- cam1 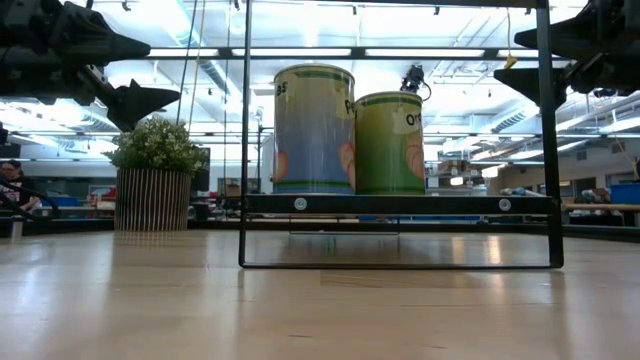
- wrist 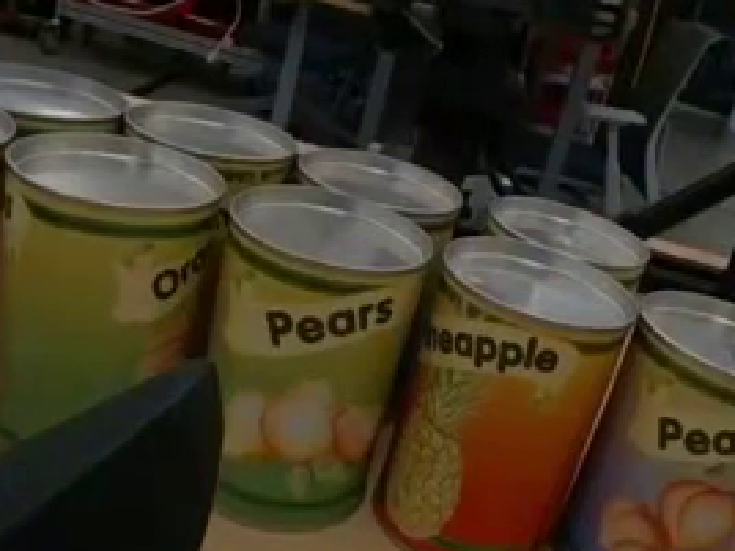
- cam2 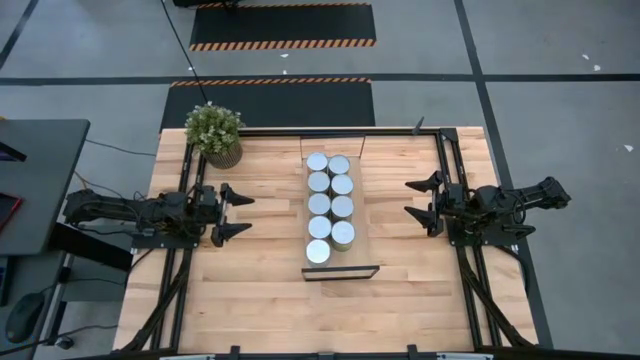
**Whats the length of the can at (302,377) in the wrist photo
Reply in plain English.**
0.111 m, roughly.

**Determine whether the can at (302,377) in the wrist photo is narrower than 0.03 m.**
No

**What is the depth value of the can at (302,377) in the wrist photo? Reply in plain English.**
The camera is 0.266 m from the can at (302,377) in the wrist photo.

